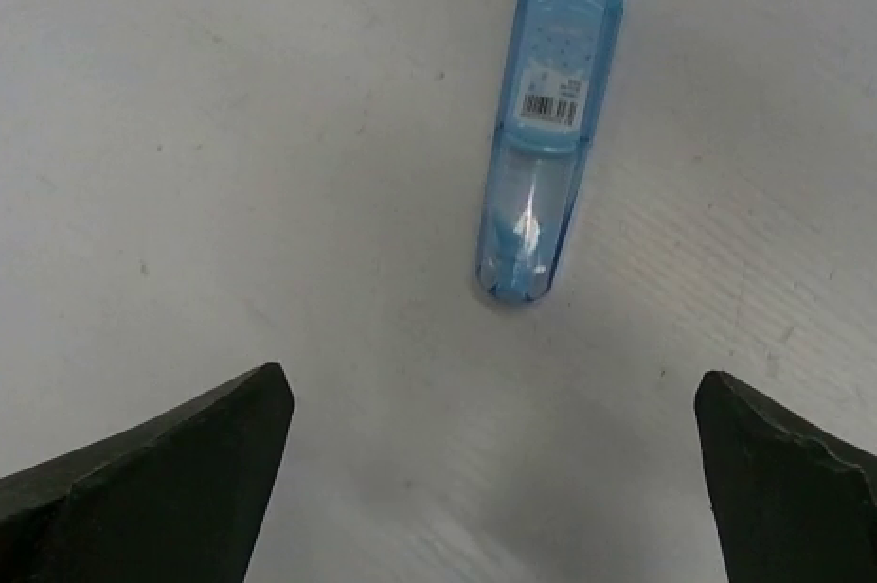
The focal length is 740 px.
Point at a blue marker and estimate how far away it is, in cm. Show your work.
Pixel: (569, 0)
Edges: (506, 68), (604, 87)
Size in pixels = sqrt((604 - 506)^2 + (87 - 68)^2) = 100 px
Physical size ≈ 2.5 cm
Depth = focal length * physical size / size in pixels = 740 * 2.5 / 100 = 18.5 cm
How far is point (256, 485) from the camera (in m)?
0.14
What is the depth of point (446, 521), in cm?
19.8
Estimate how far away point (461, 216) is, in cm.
19.9
